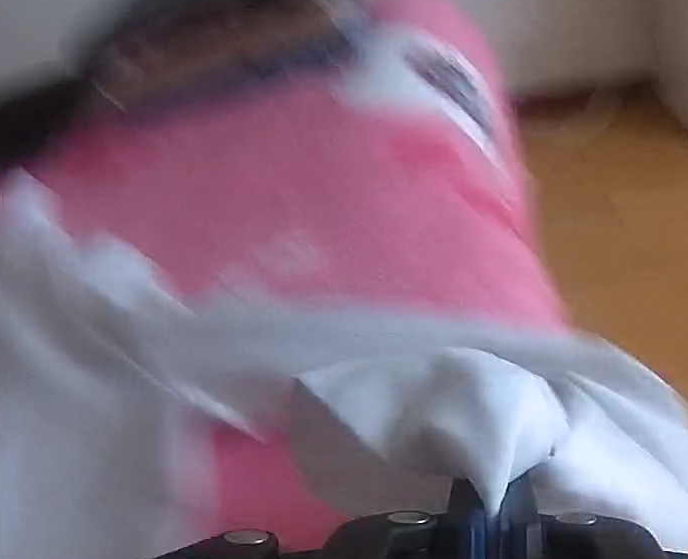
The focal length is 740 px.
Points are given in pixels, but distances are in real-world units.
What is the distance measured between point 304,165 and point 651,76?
128.9cm

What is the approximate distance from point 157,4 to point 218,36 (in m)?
0.076

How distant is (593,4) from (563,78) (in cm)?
17.9

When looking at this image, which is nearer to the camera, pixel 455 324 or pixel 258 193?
pixel 455 324

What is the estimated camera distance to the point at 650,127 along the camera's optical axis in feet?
4.671

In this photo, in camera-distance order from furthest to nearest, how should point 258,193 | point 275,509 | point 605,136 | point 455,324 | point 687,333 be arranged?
1. point 605,136
2. point 687,333
3. point 258,193
4. point 455,324
5. point 275,509

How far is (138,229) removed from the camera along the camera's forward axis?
19.51 inches

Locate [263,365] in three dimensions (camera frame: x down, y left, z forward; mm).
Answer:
(36, 35, 319)

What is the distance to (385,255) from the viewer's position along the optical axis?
38.8cm

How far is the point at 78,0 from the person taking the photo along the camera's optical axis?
142.6cm

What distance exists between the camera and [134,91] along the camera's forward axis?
2.083 ft

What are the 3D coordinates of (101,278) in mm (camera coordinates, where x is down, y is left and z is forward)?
(-1, 139, 407)

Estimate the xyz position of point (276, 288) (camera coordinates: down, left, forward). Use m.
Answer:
(0.004, 0.035, 0.388)

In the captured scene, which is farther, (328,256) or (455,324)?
(328,256)

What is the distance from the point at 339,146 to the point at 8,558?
13.42 inches

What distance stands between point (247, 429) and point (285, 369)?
0.030 metres

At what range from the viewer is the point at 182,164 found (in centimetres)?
56.7

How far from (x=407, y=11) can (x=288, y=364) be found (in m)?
0.538

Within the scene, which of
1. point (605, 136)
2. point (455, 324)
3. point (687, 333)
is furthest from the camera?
point (605, 136)

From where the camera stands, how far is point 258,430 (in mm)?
307

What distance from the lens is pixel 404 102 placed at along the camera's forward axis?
1.811 ft

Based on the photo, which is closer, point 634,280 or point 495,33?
point 634,280

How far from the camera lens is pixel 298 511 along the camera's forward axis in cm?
26.7
